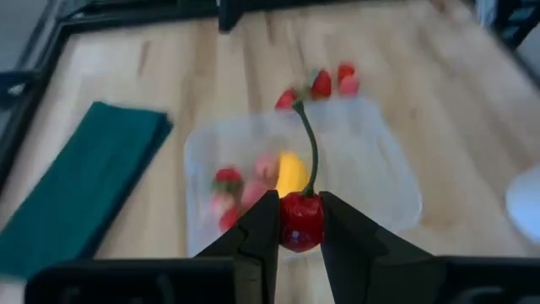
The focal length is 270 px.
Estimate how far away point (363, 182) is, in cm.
32.2
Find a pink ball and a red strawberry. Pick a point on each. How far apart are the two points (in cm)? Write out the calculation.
Pink ball: pixel (256, 188), depth ≈ 29.5 cm
Red strawberry: pixel (228, 182), depth ≈ 29.4 cm
Difference in the image plane ≈ 3.0 cm
Depth difference = 29.5 − 29.4 = 0.1 cm
Total distance = √(difference in the image plane² + depth difference²) = √(3.0² + 0.1²) = 3.0 cm
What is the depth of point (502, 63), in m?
0.41
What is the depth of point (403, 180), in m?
0.32
